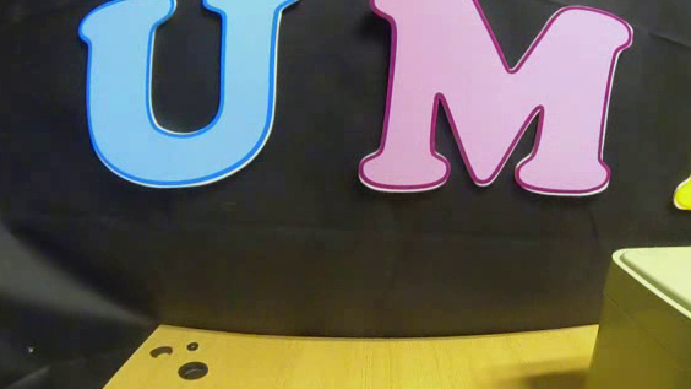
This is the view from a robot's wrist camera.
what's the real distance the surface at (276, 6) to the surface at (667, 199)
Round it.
approx 26 inches
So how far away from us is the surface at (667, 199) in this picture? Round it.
About 19 inches from the camera.
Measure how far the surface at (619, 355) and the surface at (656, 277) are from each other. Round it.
About 4 inches, straight-line.
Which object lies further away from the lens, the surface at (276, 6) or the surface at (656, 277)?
The surface at (276, 6) sits farther back.
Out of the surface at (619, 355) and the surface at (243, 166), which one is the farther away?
The surface at (243, 166) is farther.
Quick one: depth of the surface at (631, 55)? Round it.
Close to 17 inches.
